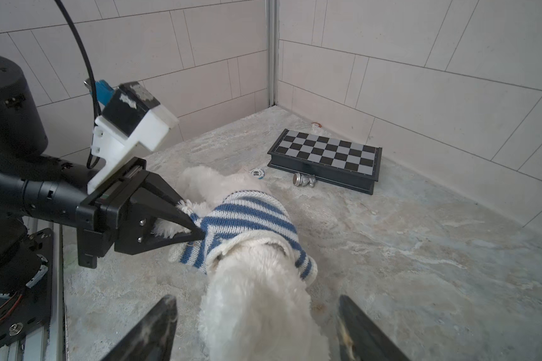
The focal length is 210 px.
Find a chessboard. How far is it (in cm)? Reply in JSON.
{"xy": [343, 162], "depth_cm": 48.3}
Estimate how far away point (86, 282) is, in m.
0.364
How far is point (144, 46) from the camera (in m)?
0.560
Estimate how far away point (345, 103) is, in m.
0.612
